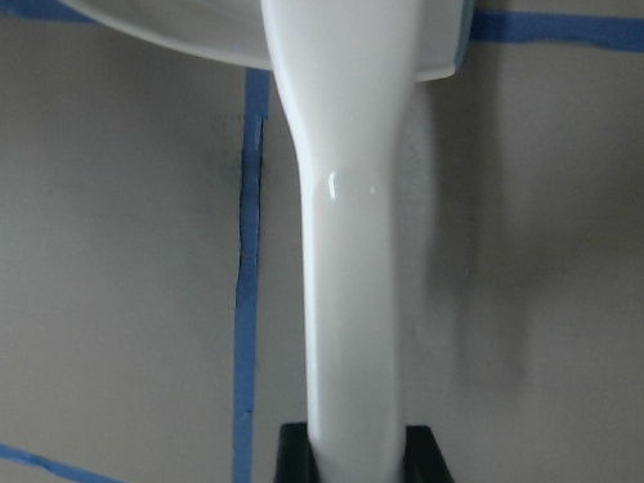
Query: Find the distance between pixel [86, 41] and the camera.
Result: 0.248 metres
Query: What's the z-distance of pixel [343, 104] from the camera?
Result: 0.137 metres
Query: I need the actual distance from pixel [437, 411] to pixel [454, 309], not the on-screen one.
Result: 0.046 metres
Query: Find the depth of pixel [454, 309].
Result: 0.231 metres
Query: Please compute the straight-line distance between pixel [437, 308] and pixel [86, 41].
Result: 0.181 metres
